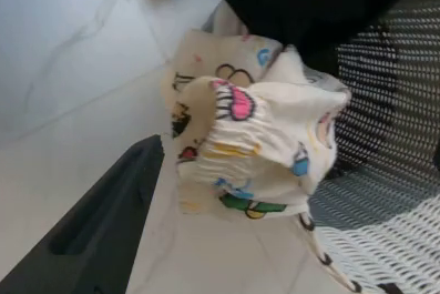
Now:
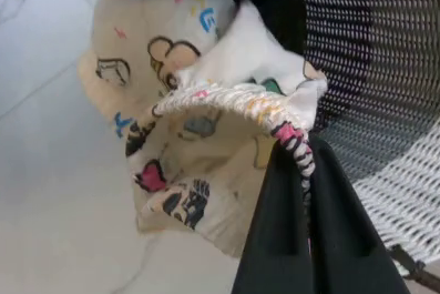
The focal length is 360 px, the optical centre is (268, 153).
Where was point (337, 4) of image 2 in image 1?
[367, 69]
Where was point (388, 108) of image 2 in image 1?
[402, 167]
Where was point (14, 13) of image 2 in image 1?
[92, 35]
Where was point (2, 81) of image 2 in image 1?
[68, 89]
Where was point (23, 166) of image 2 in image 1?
[65, 166]
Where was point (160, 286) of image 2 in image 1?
out of view
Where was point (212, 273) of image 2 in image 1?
out of view
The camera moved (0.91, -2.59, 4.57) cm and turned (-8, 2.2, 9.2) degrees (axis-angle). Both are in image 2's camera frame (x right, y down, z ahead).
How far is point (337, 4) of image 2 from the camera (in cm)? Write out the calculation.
Match in image 1: (367, 69)
Lens distortion: small
Without the rotation = (367, 69) rotated by (8, -2.2, -9.2) degrees = (337, 1)
Parallax in y = 1 − 4 = -3 px, too small to triangulate
Depth ≈ 63.3 cm
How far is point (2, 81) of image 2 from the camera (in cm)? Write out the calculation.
Match in image 1: (68, 89)
Lens distortion: small
Without the rotation = (68, 89) rotated by (8, -2.2, -9.2) degrees = (31, 70)
Parallax in x = 31 − 2 = 29 px
Pixels from centre = 31 − 268 = -237 px
Depth = (focal length × move right − pixels from centre × move ahead) ÷ parallax = (360 × 0.91 − (-237) × 4.57) ÷ 29 = (327.6 − (-1083.09)) ÷ 29 = 1410.69 ÷ 29 = 48.6 cm
